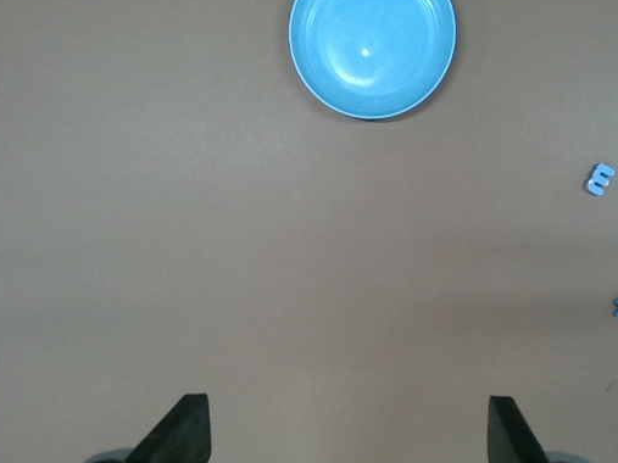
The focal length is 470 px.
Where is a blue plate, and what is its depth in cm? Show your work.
Location: (372, 18)
Opposite edges: (289, 32), (455, 32)
Span in the image = 455 - 289 = 166 px
Physical span ~ 19.8 cm
Depth = focal length * physical span / span in the image = 470 * 19.8 / 166 = 56.1 cm
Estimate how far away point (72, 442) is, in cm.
66.3
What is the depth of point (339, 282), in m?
0.63
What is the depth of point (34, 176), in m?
0.62
